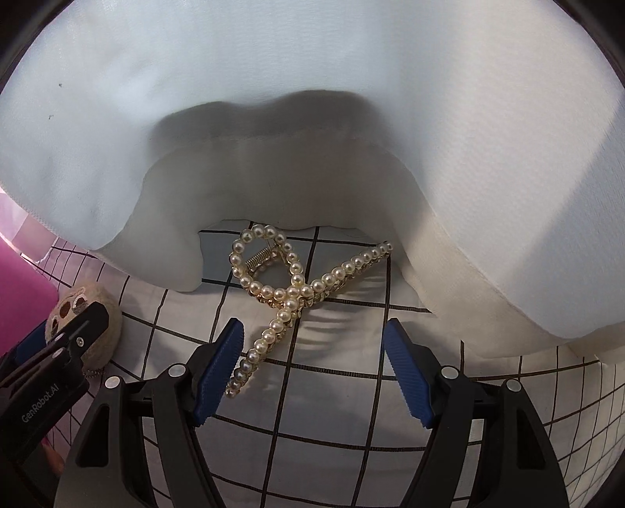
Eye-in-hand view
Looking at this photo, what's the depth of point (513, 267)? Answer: About 5.1 centimetres from the camera.
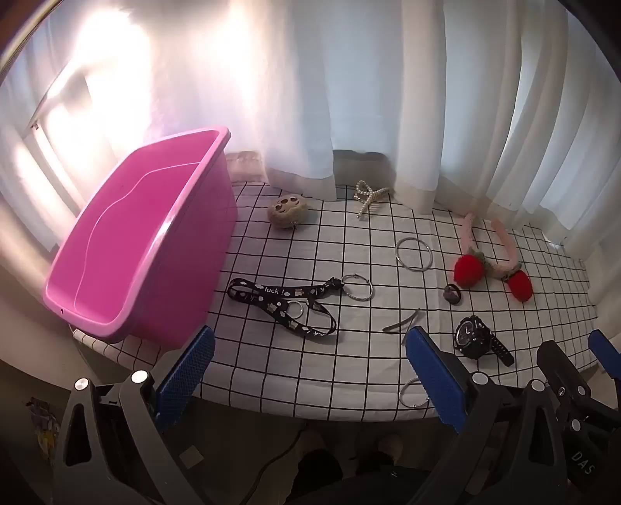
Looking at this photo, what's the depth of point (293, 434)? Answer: About 80.7 centimetres from the camera.
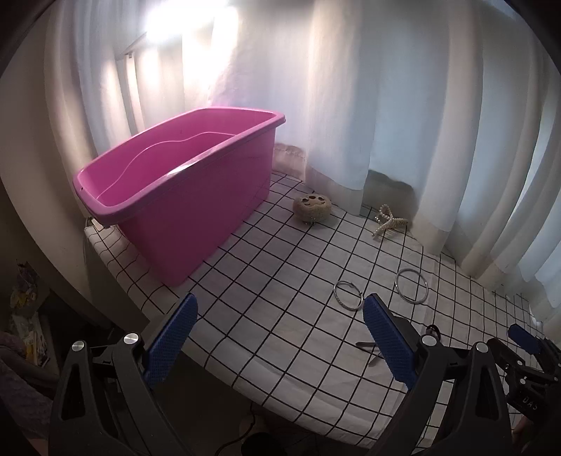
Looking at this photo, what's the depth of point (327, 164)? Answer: About 40.3 centimetres from the camera.
